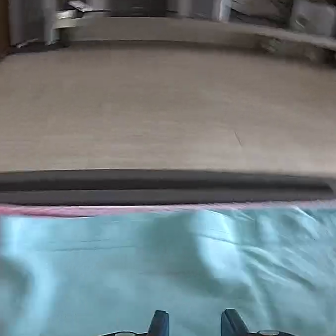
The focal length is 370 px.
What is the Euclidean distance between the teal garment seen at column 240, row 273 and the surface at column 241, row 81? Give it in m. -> Approximately 1.544 m
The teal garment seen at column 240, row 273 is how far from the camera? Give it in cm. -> Approximately 23.3 cm
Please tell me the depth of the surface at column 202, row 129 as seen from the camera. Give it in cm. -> Approximately 125.9 cm
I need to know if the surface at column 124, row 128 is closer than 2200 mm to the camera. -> Yes
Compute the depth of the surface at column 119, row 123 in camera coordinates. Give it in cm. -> Approximately 127.1 cm
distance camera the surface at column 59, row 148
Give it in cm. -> Approximately 113.3 cm
